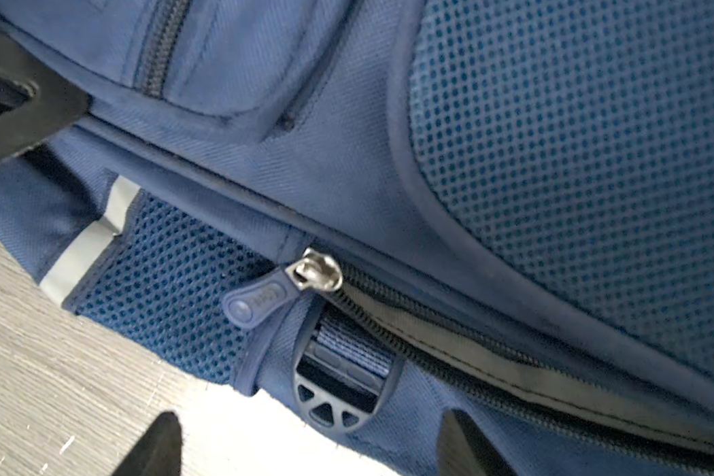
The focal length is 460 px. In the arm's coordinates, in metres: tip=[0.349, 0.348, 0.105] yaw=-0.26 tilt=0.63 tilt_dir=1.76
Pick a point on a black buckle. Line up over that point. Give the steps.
Black buckle: at (336, 391)
Going straight down, the gripper lands at: (357, 364)
Gap right in the picture ~ -0.006 m
Gap up in the picture ~ -0.008 m
Picture right, in the arm's axes = (cos(yaw), sin(yaw)) = (cos(-0.26), sin(-0.26)) = (0.966, -0.257)
Picture up, in the arm's axes = (-sin(yaw), cos(yaw)) = (0.257, 0.966)
Move = gap right * picture right + gap up * picture up = -0.006 * (0.966, -0.257) + (-0.008) * (0.257, 0.966) = (-0.008, -0.006) m
Goal = tip + move = (0.349, 0.348) + (-0.008, -0.006) = (0.341, 0.342) m
Length of the move = sqrt((-0.008)**2 + (-0.006)**2) = 0.010 m
Lined up already (within 0.02 m)? 0.010 < 0.02, so yes
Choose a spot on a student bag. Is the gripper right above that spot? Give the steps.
Student bag: at (680, 44)
Going straight down, the gripper lands at: (357, 364)
Gap right in the picture ~ 0.075 m
Gap up in the picture ~ 0.074 m
Picture right, in the arm's axes = (cos(yaw), sin(yaw)) = (cos(-0.26), sin(-0.26)) = (0.966, -0.257)
Picture up, in the arm's axes = (-sin(yaw), cos(yaw)) = (0.257, 0.966)
Move = gap right * picture right + gap up * picture up = 0.075 * (0.966, -0.257) + 0.074 * (0.257, 0.966) = (0.091, 0.052) m
Goal = tip + move = (0.349, 0.348) + (0.091, 0.052) = (0.440, 0.400) m
Length of the move = sqrt(0.091**2 + 0.052**2) = 0.105 m
Lined up (within 0.02 m)? 0.105 >= 0.02, so no
